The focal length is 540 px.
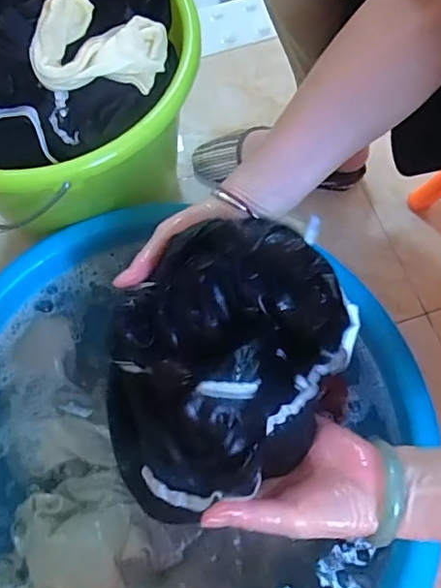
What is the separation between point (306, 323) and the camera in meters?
0.394

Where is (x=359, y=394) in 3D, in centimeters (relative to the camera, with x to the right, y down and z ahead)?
(13.9, 9.8, 56.9)

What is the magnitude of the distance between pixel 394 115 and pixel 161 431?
0.293 meters

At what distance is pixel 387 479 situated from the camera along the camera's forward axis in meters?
0.379

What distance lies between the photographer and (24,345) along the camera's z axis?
0.578 metres

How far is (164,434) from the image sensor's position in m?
0.405

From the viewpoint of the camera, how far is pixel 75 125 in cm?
48.4

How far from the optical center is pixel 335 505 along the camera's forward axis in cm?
37.4

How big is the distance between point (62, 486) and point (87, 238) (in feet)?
0.834

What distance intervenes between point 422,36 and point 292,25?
0.161m

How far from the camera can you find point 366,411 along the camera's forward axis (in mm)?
564

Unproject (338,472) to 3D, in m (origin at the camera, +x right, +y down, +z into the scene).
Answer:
(0.080, 0.119, 0.386)

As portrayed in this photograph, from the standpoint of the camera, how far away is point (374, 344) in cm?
54.9

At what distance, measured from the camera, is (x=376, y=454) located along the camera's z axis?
15.34 inches

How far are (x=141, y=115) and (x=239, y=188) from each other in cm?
12.0

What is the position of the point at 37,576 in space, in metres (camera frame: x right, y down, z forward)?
(-0.163, 0.246, 0.495)

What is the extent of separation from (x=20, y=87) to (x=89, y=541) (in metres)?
0.424
